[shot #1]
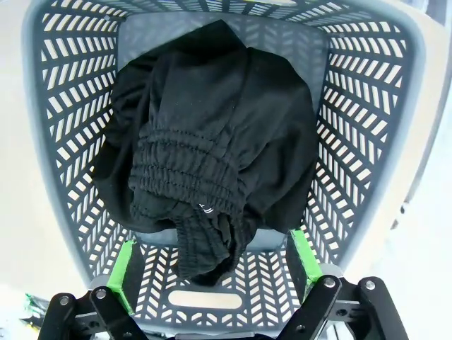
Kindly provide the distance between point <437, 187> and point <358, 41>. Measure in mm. 1451
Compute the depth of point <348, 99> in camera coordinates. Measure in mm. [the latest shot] 182
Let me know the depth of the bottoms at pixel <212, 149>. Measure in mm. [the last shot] 158
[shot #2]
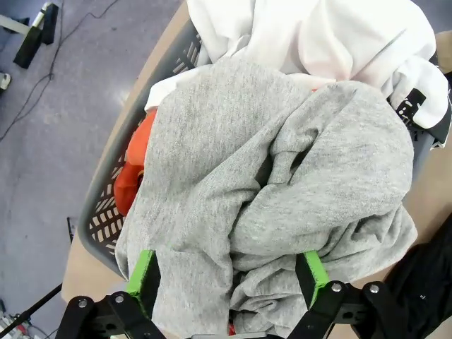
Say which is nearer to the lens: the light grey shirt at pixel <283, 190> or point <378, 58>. light grey shirt at pixel <283, 190>
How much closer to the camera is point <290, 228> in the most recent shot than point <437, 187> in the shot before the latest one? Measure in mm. 976
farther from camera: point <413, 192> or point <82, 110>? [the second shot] point <82, 110>
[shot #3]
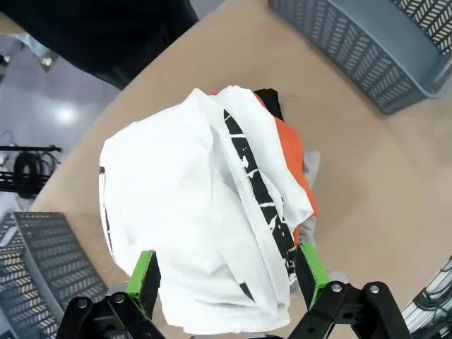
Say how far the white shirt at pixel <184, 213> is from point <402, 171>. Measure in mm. 324
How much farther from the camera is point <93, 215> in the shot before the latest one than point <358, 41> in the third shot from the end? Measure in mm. 53
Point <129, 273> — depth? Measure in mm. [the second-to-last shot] 173
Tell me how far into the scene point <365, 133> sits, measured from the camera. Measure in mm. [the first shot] 160
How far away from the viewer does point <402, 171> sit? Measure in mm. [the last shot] 319
